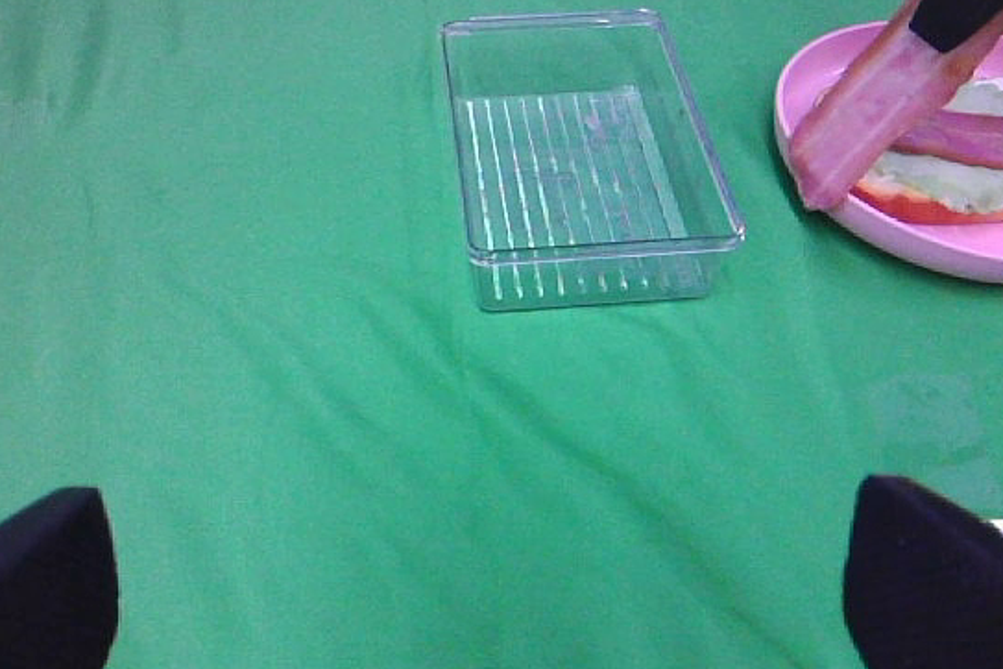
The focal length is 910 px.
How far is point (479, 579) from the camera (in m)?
0.371
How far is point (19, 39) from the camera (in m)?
0.593
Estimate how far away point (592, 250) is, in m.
0.425
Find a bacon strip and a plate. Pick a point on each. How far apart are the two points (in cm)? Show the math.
Bacon strip: at (900, 78), depth ≈ 43.6 cm
Plate: at (990, 252), depth ≈ 45.4 cm
Gap in the image plane ≈ 9.7 cm
Depth gap = 45.4 - 43.6 = 1.8 cm
Total distance = √(gap in the image plane² + depth gap²) = √(9.7² + 1.8²) = 9.9 cm
